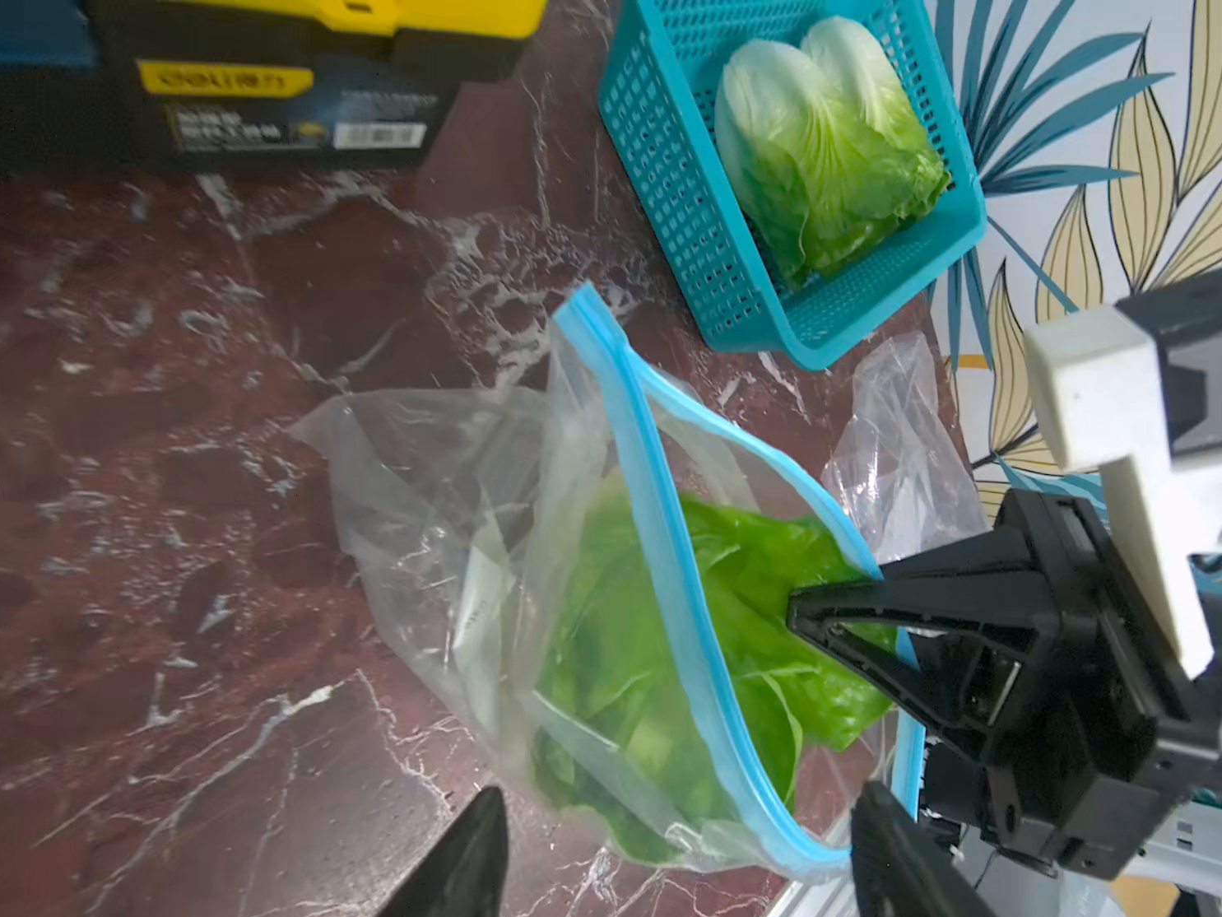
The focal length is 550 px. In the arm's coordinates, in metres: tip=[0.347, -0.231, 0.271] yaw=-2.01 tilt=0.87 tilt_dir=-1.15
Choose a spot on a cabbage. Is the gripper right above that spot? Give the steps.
Cabbage: at (822, 179)
Spot straight below the gripper: (388, 654)
Offset right in the image ≈ 0.256 m
Offset up in the image ≈ 0.314 m
Image right, in the arm's axes = (cos(yaw), sin(yaw)) = (cos(-2.01), sin(-2.01)) = (-0.425, -0.905)
Image up, in the arm's axes = (-sin(yaw), cos(yaw)) = (0.905, -0.425)
Move = offset right · image right + offset up · image up = 0.256 · (-0.425, -0.905) + 0.314 · (0.905, -0.425) = (0.175, -0.365) m
Target = tip + move = (0.347, -0.231) + (0.175, -0.365) = (0.522, -0.596) m
Length of the move = √(0.175² + (-0.365)²) = 0.405 m
Lined up (within 0.02 m)? 0.405 ≥ 0.02, so no
